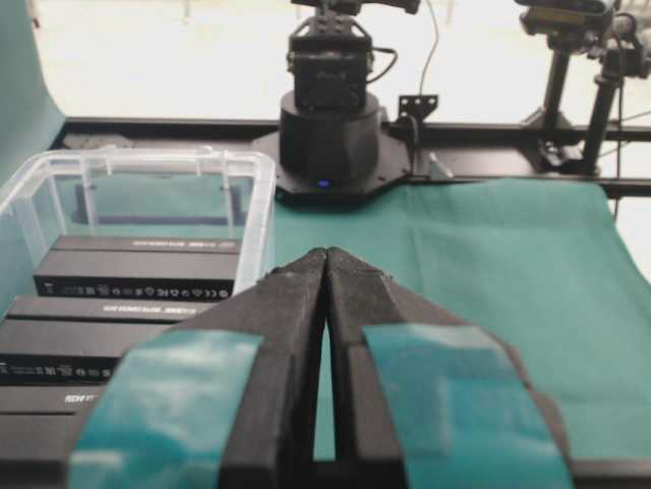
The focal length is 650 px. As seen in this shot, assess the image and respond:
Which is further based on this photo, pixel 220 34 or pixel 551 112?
pixel 220 34

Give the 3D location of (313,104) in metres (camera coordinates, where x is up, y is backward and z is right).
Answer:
(0.145, -0.696, -0.001)

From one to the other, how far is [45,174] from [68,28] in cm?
277.2

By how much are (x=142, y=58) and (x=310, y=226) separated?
2.162 m

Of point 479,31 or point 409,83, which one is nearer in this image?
point 409,83

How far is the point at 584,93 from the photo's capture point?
2.196 meters

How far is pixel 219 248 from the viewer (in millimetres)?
476

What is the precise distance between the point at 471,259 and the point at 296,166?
216 millimetres

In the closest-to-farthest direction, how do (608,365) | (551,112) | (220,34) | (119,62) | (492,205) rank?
(608,365) < (492,205) < (551,112) < (119,62) < (220,34)

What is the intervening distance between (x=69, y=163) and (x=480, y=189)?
429mm

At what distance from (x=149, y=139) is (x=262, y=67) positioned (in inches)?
69.61

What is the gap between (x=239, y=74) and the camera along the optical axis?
2.445 metres

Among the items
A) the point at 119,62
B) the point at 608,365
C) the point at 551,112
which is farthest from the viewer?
the point at 119,62

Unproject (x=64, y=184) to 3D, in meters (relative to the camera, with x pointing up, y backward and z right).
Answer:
(0.041, -0.478, -0.185)

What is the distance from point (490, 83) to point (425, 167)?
1.798 meters

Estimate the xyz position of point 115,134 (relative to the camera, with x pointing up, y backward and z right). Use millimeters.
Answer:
(135, -836, -257)

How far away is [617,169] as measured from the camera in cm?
75.8

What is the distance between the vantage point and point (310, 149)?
695mm

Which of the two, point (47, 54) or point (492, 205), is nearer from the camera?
point (492, 205)

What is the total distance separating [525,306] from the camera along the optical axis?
11.7 cm

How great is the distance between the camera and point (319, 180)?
0.703 metres

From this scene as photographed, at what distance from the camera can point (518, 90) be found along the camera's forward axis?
234.6 cm

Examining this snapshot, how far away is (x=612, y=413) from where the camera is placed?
0.089 meters
